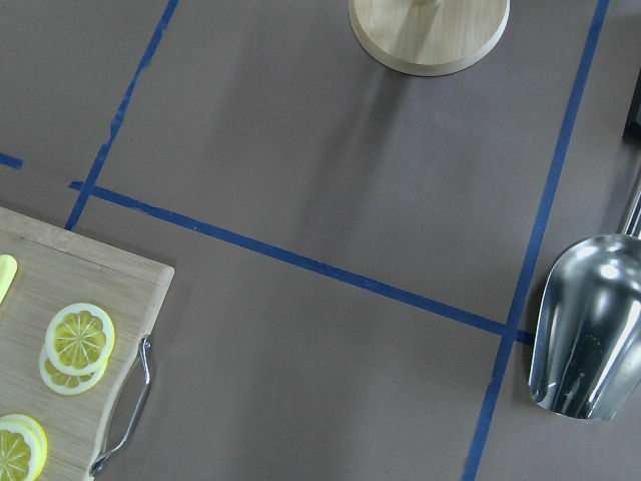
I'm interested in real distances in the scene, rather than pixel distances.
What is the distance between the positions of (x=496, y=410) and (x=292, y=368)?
0.17 m

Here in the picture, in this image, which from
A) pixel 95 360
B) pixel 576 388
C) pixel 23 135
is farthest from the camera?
pixel 23 135

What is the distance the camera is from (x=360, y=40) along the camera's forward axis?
44.4 centimetres

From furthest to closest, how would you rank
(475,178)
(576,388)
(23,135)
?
(23,135) > (475,178) > (576,388)

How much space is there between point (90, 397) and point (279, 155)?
26.3 centimetres

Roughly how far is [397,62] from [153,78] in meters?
0.24

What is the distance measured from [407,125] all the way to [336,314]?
184 mm

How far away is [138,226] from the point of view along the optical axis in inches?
16.73

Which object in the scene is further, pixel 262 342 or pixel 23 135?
pixel 23 135

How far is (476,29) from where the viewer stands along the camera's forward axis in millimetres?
430

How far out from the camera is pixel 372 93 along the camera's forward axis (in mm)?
436

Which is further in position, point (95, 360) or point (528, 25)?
point (528, 25)

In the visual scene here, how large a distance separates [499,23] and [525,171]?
0.468 ft

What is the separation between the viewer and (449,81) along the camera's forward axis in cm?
43.3

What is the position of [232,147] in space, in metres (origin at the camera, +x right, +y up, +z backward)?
(-0.083, 0.085, -0.434)

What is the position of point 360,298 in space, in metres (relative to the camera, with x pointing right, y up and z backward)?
(0.033, -0.051, -0.400)

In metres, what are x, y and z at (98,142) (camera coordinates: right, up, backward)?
(-0.214, 0.092, -0.443)

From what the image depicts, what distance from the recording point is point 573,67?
16.85 inches

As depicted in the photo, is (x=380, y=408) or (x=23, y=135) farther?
(x=23, y=135)

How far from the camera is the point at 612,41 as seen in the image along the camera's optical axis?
430 millimetres

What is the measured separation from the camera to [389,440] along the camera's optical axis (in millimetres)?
377

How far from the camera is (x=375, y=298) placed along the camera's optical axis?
0.40 meters

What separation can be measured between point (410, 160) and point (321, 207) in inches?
3.61
